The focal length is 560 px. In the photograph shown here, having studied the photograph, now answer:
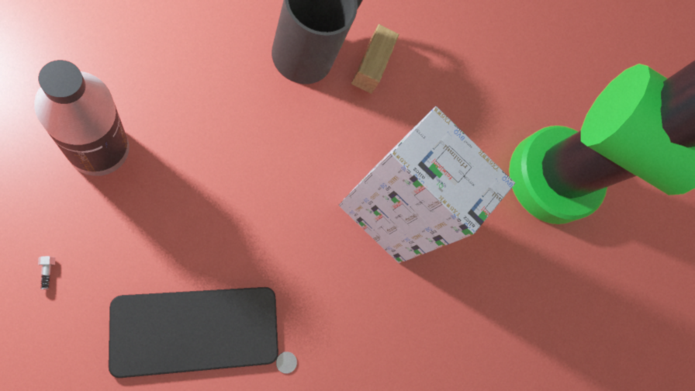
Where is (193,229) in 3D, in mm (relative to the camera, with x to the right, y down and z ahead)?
(-156, 34, 572)

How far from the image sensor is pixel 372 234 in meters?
0.606

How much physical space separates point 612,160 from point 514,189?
0.475 ft

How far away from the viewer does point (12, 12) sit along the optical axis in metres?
0.580

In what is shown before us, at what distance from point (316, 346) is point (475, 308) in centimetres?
18.2

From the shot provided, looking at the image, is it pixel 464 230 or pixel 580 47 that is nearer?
pixel 464 230

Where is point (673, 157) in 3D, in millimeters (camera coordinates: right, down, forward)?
(287, -34, 497)

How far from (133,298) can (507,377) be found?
39.9 cm

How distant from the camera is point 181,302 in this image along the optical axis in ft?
1.785

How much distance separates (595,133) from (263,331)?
37.0 centimetres

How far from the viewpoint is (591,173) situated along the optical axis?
0.582 metres

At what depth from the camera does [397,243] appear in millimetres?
576

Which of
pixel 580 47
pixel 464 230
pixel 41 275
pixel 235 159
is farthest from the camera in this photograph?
pixel 580 47

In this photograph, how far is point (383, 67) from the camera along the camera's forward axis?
2.077ft

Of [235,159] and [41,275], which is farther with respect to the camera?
[235,159]

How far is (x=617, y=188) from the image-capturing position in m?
0.711

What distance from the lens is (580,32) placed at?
2.486 ft

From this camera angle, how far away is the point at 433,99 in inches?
26.64

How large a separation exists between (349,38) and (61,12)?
31.2cm

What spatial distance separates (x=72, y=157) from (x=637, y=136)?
19.82 inches

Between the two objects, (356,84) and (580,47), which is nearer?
(356,84)

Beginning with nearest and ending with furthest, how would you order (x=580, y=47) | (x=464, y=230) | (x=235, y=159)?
(x=464, y=230) → (x=235, y=159) → (x=580, y=47)

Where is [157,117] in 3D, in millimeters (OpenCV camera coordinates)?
(-199, -81, 590)
